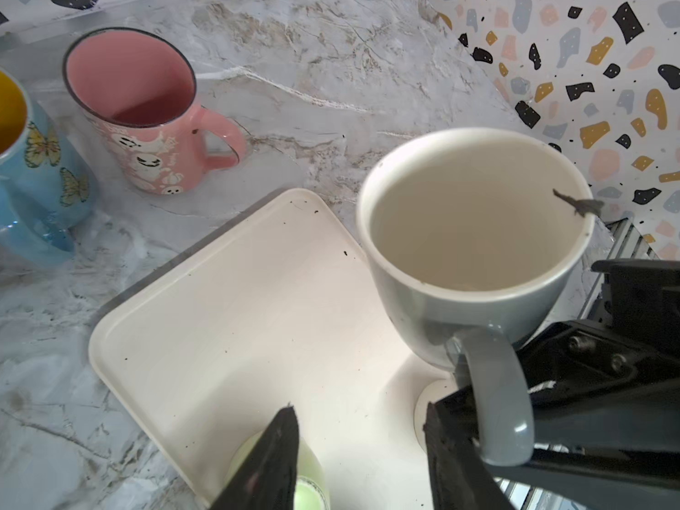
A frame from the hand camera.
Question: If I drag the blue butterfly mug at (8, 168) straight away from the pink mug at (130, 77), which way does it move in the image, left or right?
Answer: left

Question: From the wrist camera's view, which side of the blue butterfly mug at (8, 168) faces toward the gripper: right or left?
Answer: right

